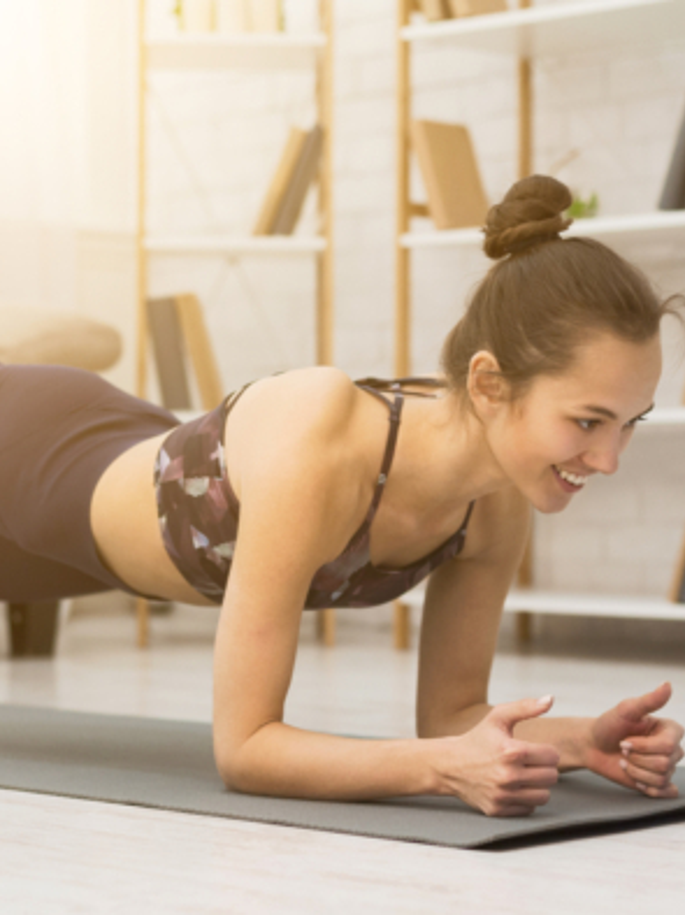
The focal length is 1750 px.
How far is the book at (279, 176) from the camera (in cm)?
360.5
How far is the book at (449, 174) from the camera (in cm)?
342.4
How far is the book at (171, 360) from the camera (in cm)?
367.6
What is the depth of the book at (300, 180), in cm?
360.7
